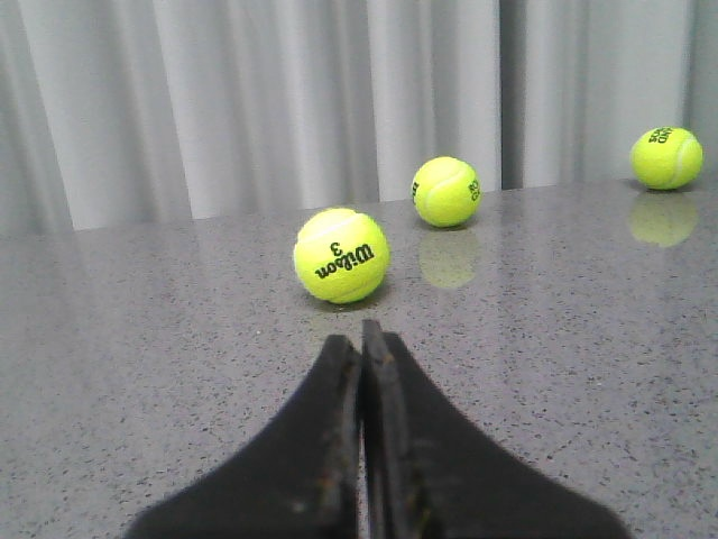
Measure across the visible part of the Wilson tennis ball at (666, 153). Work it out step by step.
Real size ≈ 6.4 cm
Edge pixels: (666, 127), (666, 189)
Size in the image = 189 − 127 = 62 px
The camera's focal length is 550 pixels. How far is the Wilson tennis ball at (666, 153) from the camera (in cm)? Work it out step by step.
Distance = focal length × real size / size in the image = 550 × 6.4 / 62 = 56.8 cm
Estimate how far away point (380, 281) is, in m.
0.391
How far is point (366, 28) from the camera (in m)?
0.613
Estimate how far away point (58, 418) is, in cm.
29.6
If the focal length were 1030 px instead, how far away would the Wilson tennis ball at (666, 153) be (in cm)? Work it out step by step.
Distance = focal length × real size / size in the image = 1030 × 6.4 / 62 = 106.3 cm
